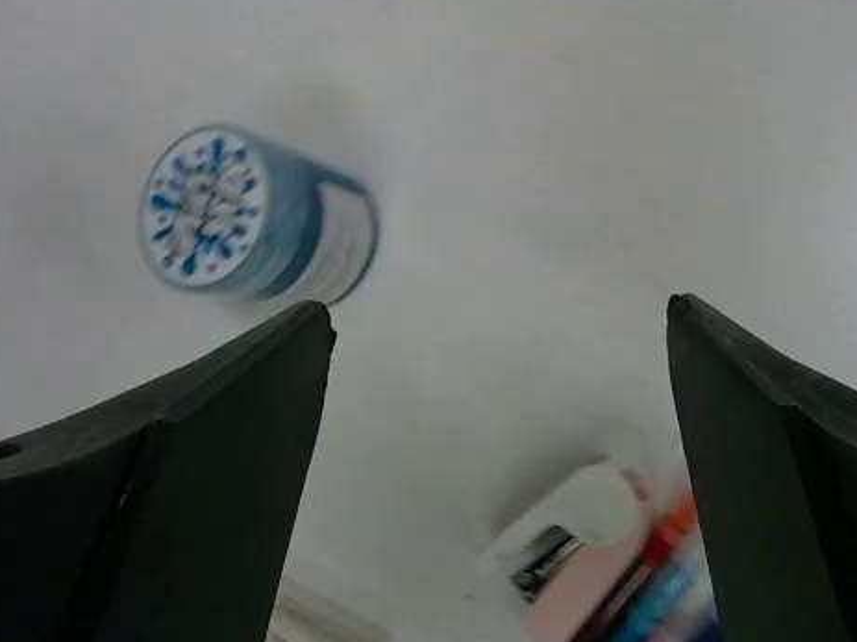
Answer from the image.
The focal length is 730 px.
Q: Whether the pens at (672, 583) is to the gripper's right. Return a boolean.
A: true
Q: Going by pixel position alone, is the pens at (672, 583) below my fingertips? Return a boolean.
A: true
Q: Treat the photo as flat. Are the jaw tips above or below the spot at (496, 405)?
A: above
